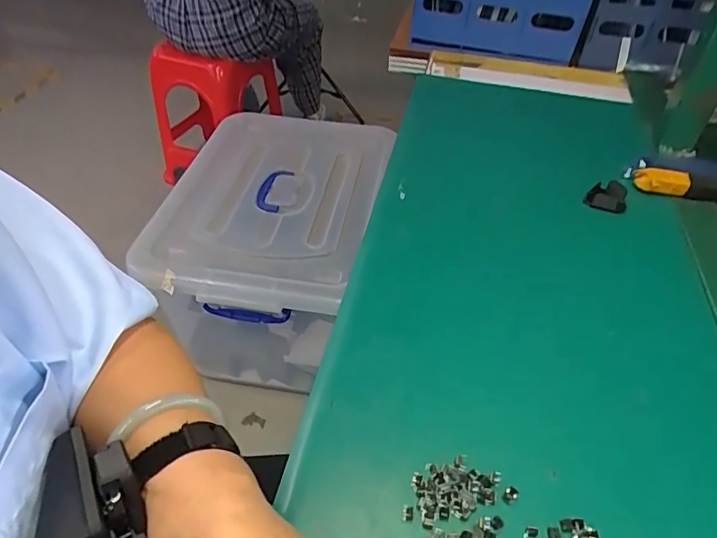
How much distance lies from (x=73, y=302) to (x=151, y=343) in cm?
5.1

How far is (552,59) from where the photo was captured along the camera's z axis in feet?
2.562

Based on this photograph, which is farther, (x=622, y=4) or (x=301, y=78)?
(x=301, y=78)

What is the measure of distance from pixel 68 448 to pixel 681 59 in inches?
34.57

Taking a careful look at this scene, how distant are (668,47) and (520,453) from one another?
68.1 cm

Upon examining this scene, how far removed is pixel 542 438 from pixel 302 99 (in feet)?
5.169

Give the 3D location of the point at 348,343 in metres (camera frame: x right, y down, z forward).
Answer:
(-0.021, 0.160, 1.054)

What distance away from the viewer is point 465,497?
29.4 centimetres

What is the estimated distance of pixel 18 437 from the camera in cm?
22.4

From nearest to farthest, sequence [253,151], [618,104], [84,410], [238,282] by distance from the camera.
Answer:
[84,410]
[618,104]
[238,282]
[253,151]

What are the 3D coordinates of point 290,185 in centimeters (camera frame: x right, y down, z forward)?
(-16.0, -19.6, 114.1)

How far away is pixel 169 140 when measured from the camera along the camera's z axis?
1.618 m

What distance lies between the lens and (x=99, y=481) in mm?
225

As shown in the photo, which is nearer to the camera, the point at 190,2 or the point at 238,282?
the point at 238,282

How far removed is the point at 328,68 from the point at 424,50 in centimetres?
208.7

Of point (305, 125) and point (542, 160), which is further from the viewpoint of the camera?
point (305, 125)

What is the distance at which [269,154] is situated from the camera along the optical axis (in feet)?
3.989

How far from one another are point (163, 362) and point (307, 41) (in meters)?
1.679

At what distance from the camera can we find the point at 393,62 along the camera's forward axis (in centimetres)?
82.9

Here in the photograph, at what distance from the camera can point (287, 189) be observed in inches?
44.42

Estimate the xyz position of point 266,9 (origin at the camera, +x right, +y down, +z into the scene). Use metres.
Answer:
(-0.266, -0.752, 1.418)

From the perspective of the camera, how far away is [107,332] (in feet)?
0.983

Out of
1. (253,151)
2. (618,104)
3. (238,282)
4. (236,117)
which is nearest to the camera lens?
(618,104)
